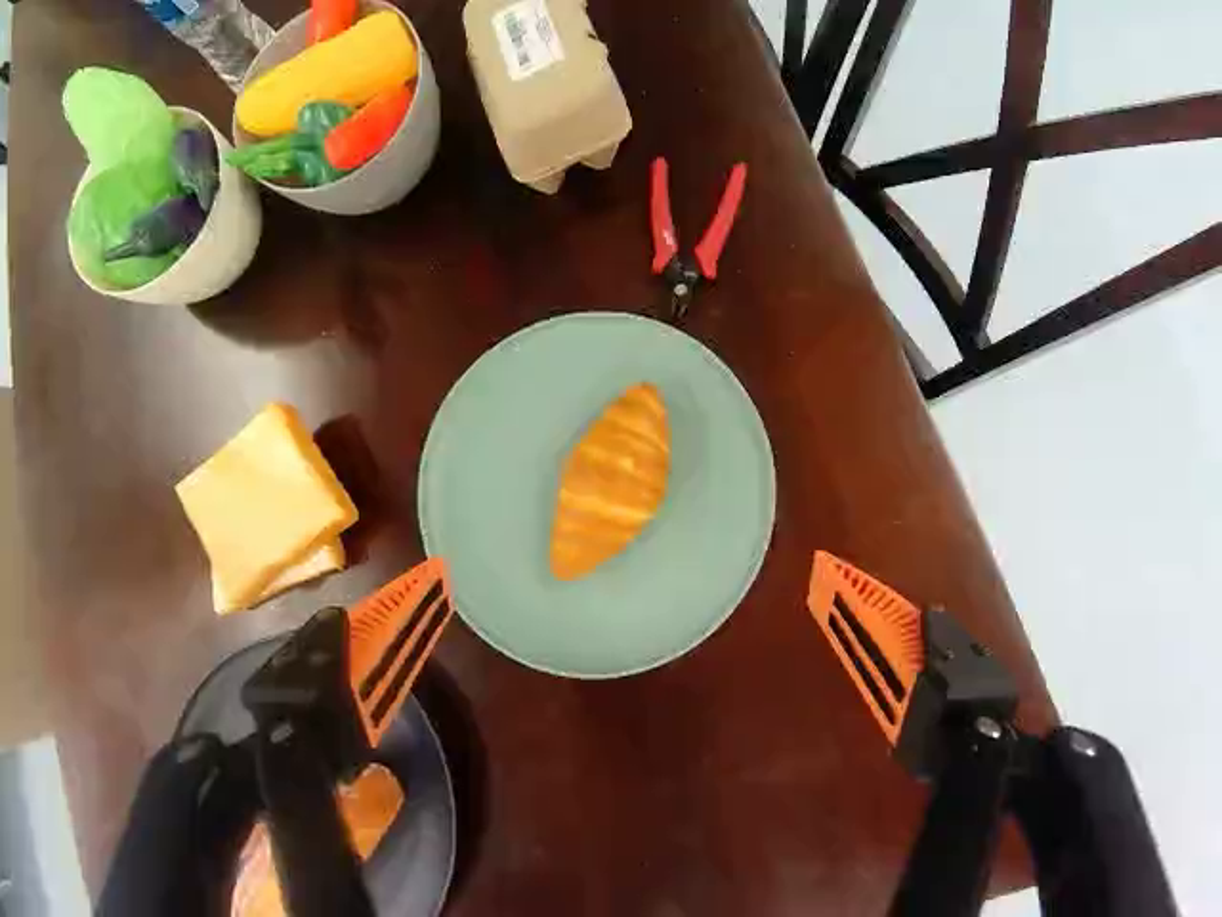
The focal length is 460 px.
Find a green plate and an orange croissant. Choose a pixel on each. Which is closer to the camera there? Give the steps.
Green plate: pixel (506, 425), depth ~ 34.4 cm
Orange croissant: pixel (613, 478), depth ~ 28.6 cm
Depths: 28.6 < 34.4
Closer: orange croissant
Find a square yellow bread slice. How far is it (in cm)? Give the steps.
Pixel: (264, 501)
Edge pixels: (205, 546), (322, 457)
Apparent span = sqrt((322 - 205)**2 + (546 - 457)**2) = 147 px
True span ~ 11.0 cm
Depth = focal length * true span / apparent span = 460 * 11.0 / 147 = 34.4 cm
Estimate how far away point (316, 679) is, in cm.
10.8
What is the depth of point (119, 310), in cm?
42.6
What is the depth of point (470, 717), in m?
0.333
